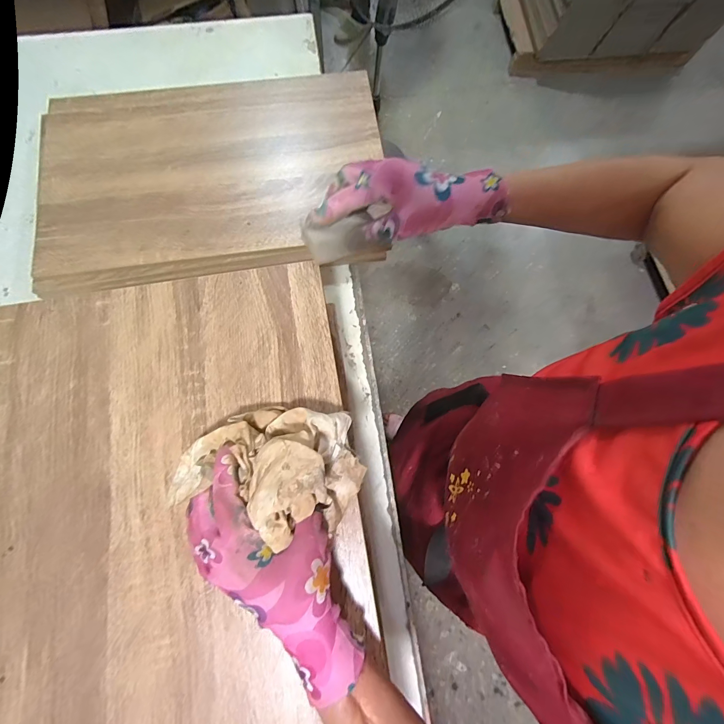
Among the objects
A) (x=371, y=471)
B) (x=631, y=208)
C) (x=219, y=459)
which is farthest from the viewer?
(x=371, y=471)

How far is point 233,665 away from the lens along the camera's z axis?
0.280 meters

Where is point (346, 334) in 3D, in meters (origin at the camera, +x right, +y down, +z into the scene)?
(-0.025, -0.044, 0.560)

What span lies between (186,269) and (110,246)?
115mm

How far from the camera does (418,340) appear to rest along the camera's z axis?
4.863 feet

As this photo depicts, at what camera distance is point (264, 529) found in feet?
0.796

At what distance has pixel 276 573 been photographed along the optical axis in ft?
0.789

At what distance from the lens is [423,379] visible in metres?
1.447

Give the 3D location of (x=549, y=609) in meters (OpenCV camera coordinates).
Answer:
(0.111, 0.147, 0.206)

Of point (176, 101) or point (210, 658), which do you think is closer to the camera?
point (210, 658)

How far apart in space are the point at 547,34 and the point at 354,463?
2.421 m

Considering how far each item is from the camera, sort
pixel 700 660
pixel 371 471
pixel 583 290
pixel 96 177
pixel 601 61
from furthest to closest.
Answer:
pixel 601 61
pixel 583 290
pixel 96 177
pixel 371 471
pixel 700 660

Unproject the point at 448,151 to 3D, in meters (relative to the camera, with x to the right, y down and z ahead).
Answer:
(0.436, -1.064, 1.747)

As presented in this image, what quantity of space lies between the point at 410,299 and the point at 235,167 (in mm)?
1056

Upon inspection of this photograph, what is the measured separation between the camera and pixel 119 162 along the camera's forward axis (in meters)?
0.570

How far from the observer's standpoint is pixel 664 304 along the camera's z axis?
9.72 inches

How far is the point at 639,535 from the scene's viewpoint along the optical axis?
0.160 m

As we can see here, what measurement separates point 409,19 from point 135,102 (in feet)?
2.778

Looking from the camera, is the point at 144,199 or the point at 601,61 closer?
the point at 144,199

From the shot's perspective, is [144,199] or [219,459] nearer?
[219,459]

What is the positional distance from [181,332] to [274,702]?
0.329m

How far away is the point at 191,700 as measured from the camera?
0.271 m

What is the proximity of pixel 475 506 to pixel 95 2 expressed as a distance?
76.48 inches
